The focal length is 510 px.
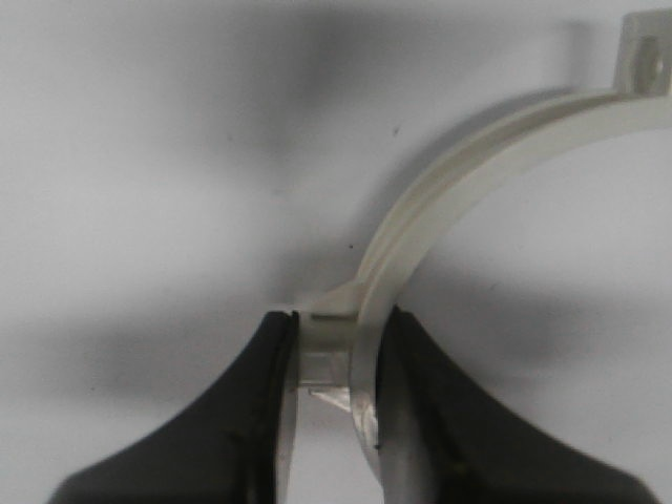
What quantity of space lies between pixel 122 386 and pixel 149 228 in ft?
0.15

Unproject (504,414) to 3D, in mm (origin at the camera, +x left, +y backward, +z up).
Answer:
(-26, -80, -29)

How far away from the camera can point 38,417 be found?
13.8cm

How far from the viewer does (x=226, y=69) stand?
124 millimetres

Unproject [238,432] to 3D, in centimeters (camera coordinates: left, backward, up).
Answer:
(1.4, -7.1, -2.8)

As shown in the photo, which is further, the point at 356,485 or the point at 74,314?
the point at 356,485

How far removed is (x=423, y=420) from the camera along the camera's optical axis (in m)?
0.08

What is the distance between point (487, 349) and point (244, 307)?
73 mm

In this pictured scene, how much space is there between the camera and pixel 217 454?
65mm

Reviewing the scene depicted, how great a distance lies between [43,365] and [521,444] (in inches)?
4.73

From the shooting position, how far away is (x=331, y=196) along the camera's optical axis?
0.441 ft

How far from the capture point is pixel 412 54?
0.13 meters

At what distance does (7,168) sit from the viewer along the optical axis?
0.401ft

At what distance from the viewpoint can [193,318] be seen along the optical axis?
13.8 cm

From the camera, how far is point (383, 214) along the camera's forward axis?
5.41 inches

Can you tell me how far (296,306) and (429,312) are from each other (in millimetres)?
38

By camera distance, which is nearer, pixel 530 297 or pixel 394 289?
pixel 394 289

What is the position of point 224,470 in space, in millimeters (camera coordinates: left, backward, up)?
(13, -60, -28)

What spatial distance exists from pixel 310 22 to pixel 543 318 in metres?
0.11

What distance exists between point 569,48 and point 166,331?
0.13m
